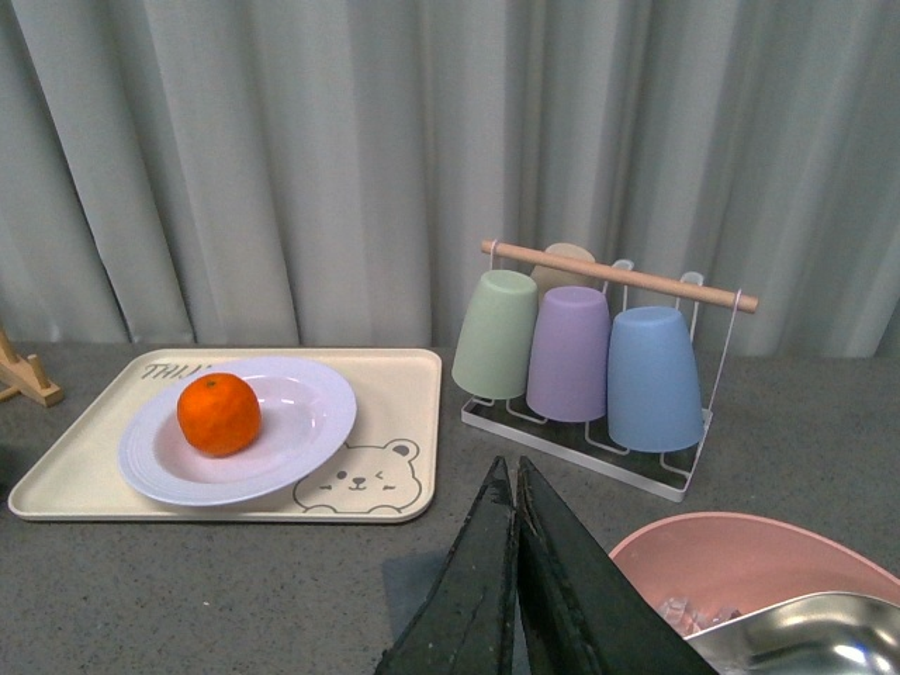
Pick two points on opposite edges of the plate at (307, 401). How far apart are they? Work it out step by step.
Real size ≈ 21.9 cm
Edges: (119, 470), (351, 392)
Size in pixels = sqrt((351 - 119)^2 + (470 - 392)^2) = 245 px
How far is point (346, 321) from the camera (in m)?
0.716
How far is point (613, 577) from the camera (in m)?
0.071
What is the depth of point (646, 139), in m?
0.636
